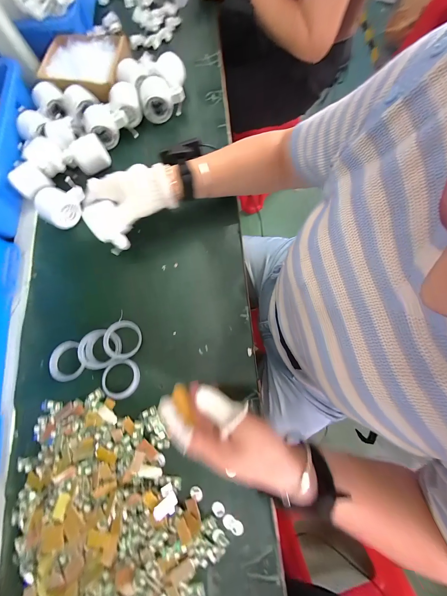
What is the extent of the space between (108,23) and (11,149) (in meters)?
0.447

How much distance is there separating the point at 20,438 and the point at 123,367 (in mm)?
202

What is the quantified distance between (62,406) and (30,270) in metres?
0.261

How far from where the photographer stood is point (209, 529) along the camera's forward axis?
32.9 centimetres

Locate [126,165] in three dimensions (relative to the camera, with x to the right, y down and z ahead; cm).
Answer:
(-21.9, -29.8, 49.1)

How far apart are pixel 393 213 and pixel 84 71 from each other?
2.343 feet

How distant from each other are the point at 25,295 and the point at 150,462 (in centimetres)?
37.1

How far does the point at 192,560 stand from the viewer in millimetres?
319

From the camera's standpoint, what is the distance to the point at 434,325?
0.607 feet

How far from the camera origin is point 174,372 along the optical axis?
1.230ft

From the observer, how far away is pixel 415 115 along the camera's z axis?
176 mm

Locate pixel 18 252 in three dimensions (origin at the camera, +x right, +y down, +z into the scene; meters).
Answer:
(-0.398, -0.090, 0.427)

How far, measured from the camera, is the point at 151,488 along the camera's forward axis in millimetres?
337

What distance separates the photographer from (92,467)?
0.342m

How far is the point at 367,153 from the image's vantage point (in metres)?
0.210

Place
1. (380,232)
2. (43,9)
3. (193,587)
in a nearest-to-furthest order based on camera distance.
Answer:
(380,232) → (193,587) → (43,9)

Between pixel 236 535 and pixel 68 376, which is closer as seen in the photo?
pixel 236 535

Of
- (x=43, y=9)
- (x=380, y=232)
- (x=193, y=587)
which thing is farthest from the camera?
(x=43, y=9)

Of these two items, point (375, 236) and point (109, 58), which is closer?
point (375, 236)

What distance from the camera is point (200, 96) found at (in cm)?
48.7

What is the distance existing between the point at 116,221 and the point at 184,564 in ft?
1.645

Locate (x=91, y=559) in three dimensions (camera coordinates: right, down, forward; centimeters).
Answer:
(-17.7, 34.8, 31.1)

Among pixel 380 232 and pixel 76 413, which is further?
pixel 76 413
